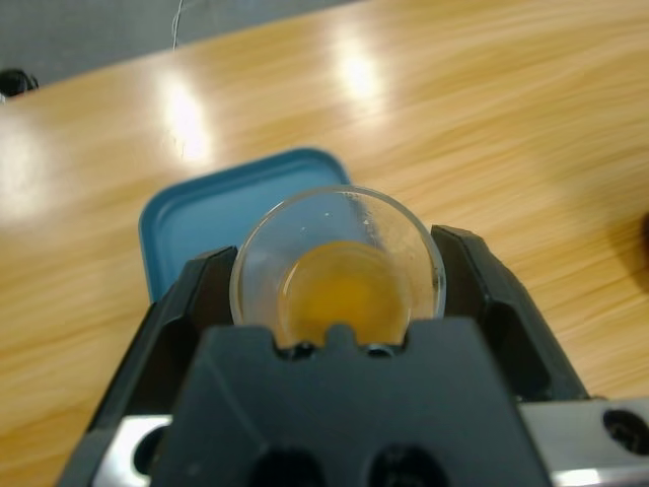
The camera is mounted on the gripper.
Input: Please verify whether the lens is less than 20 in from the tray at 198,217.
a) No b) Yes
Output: b
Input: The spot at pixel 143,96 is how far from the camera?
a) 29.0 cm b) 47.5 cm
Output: a
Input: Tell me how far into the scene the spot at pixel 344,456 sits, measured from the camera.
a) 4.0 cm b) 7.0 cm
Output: a
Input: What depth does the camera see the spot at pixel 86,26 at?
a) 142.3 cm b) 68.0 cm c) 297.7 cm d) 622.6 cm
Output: a
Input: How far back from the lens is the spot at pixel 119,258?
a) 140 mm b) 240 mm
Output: b
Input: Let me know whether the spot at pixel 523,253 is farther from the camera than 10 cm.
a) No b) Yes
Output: b
